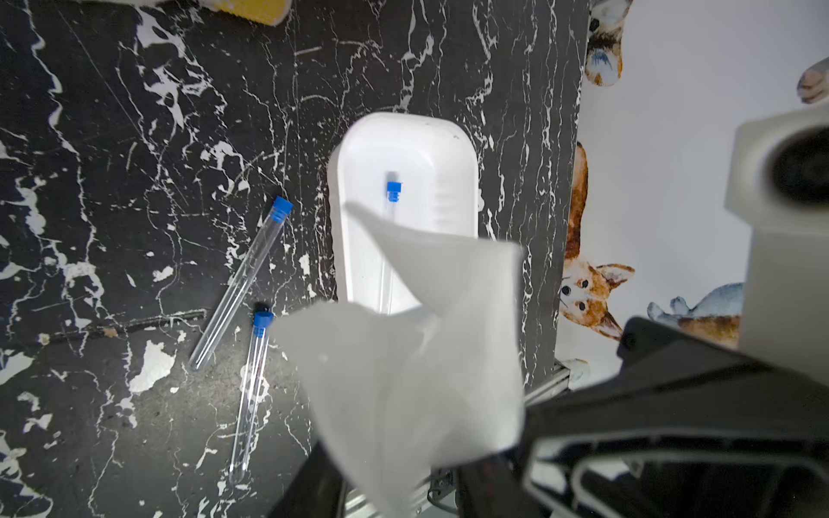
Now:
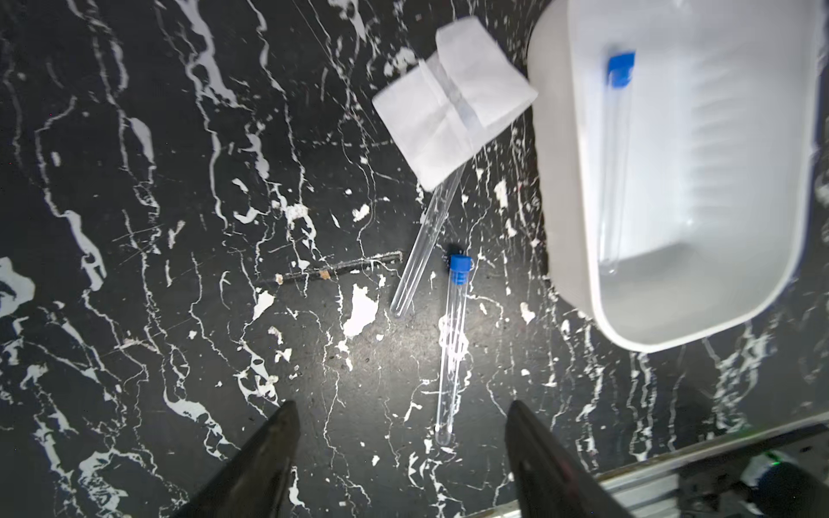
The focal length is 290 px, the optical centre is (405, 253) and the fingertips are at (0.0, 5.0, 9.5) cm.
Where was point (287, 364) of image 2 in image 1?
[42, 432]
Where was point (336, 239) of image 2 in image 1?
[130, 298]
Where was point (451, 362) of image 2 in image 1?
[250, 405]
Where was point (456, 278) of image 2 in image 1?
[257, 332]
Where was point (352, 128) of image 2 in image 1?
[161, 198]
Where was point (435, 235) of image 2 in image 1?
[242, 295]
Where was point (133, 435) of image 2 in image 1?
out of view
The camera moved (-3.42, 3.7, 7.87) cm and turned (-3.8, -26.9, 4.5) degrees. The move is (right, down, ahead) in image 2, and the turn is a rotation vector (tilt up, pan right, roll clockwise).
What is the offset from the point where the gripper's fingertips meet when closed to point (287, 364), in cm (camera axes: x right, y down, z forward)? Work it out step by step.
Match in image 1: (42, 432)
Lens distortion: small
Without the rotation = (42, 432) rotated by (3.8, 26.9, -4.5) degrees = (286, 372)
Shift in y = 372 - 364 = 8 px, too small to triangulate
Depth: about 23.1 cm
Right of the camera: about -9.4 cm
Down from the camera: about 8.3 cm
Offset = (right, down, depth) - fingertips = (-9.4, 8.3, 23.1) - (0.0, 5.0, 9.5) = (-9.4, 3.3, 13.6) cm
Between the fingers? no
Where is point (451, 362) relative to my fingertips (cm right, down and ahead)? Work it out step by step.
Match in image 1: (250, 405)
Lens distortion: small
Without the rotation = (250, 405) rotated by (3.8, 26.9, -4.5) degrees = (410, 371)
Shift in x = 410 - 451 = -41 px
Pixels from centre = 410 - 405 = 5 px
Depth = (focal length * move right - pixels from centre * move ahead) / shift = (290 * (-3.42) - 5 * 7.87) / (-41) = (-991.8 - 39.35) / (-41) = -1031.15 / (-41) = 25.2 cm
Right of the camera: about 4.0 cm
Down from the camera: about 8.8 cm
Offset = (right, down, depth) - fingertips = (4.0, 8.8, 25.2) - (0.0, 5.0, 9.5) = (4.0, 3.8, 15.7) cm
Between the fingers? no
